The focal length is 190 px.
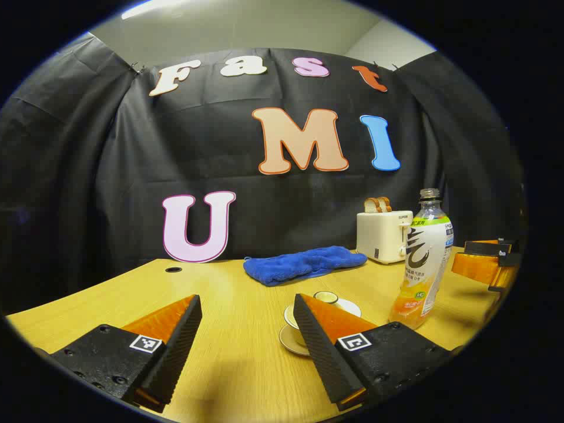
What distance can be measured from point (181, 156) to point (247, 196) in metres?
0.321

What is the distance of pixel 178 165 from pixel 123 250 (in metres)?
0.453

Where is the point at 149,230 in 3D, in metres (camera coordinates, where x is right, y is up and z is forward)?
(-0.509, -0.083, 0.596)

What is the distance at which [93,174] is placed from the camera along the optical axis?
1.390 ft

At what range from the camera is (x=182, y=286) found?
36.4cm

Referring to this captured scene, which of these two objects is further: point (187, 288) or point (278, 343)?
point (187, 288)

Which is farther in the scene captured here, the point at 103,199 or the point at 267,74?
the point at 267,74

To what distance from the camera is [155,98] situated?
0.605 metres

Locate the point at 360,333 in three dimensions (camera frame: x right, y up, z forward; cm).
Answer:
(4.5, -7.0, 7.2)

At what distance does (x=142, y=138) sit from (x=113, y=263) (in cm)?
62.0

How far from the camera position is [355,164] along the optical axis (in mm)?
719

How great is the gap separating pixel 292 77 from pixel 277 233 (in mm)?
832

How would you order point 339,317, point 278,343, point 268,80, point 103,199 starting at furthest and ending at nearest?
point 268,80, point 103,199, point 278,343, point 339,317

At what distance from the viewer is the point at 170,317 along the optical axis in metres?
0.086

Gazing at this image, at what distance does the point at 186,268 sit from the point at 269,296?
327 mm

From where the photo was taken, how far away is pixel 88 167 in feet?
1.272

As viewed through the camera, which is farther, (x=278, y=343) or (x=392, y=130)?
(x=392, y=130)

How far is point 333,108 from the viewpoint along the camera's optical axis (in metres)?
0.709

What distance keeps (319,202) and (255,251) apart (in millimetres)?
317

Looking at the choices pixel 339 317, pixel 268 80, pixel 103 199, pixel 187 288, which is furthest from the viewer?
pixel 268 80

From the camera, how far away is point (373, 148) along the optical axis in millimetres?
724

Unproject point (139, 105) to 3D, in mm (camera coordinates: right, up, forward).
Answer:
(-628, 589, 558)

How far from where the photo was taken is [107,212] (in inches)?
19.33
